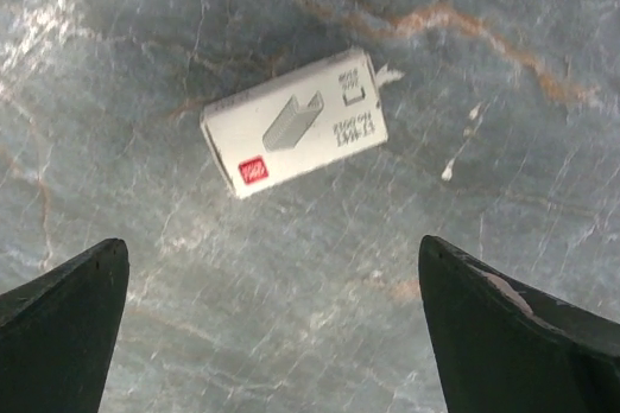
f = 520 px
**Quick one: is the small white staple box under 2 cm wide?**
no

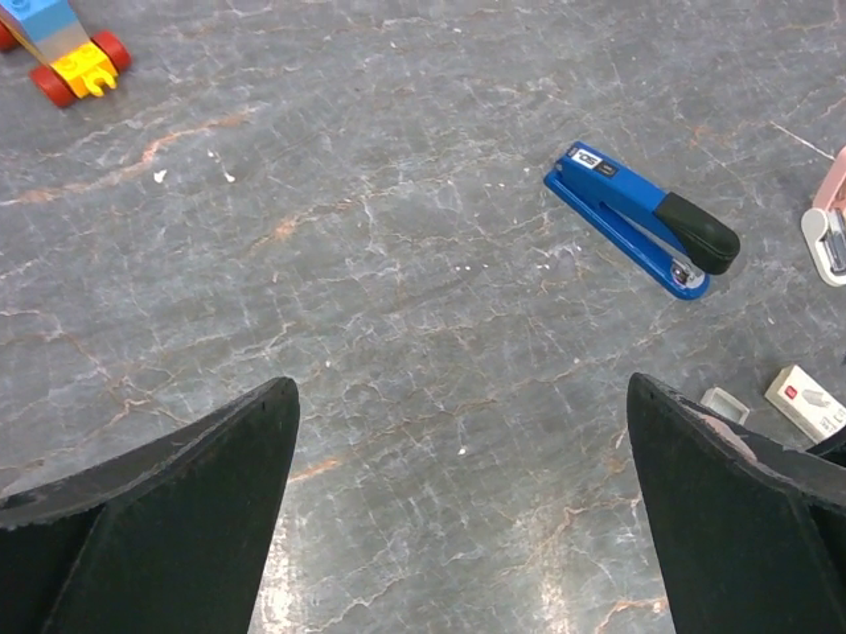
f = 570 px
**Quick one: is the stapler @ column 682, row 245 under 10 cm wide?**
yes

